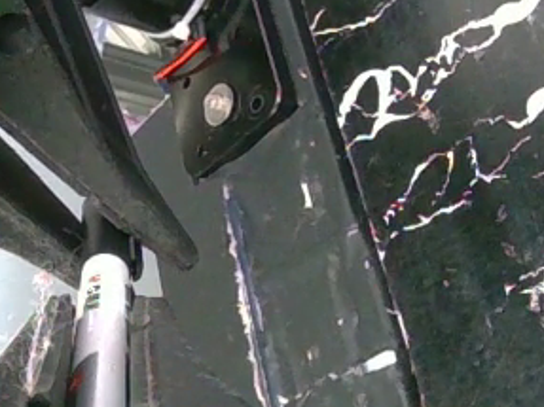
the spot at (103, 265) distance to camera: 156 millimeters
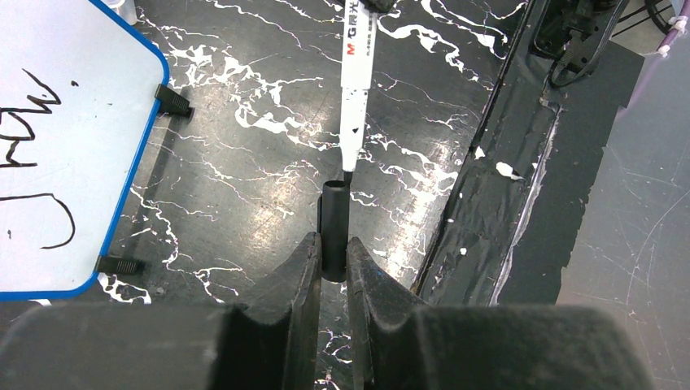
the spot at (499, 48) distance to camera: 358 millimeters
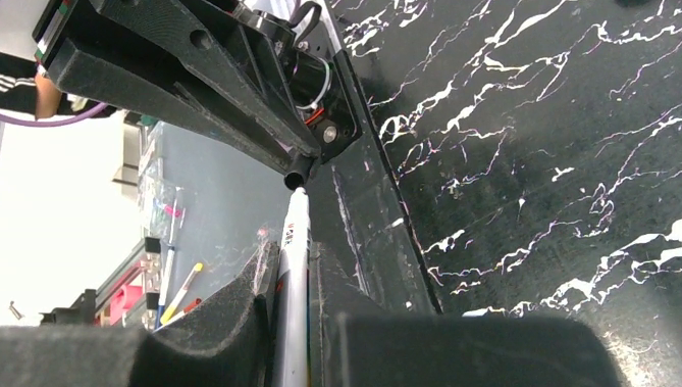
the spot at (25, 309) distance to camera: 882 millimeters
